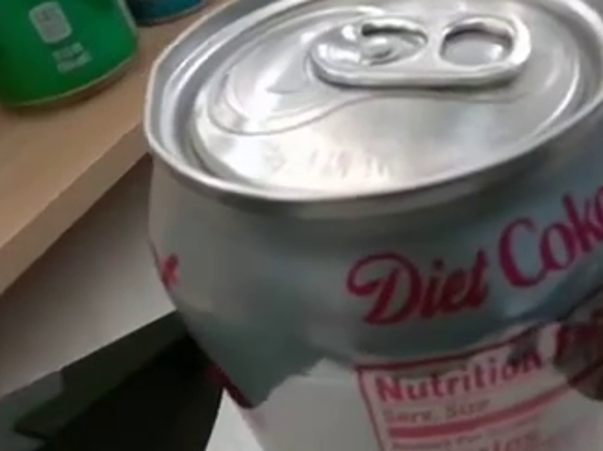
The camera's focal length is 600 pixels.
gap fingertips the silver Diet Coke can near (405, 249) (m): 0.051
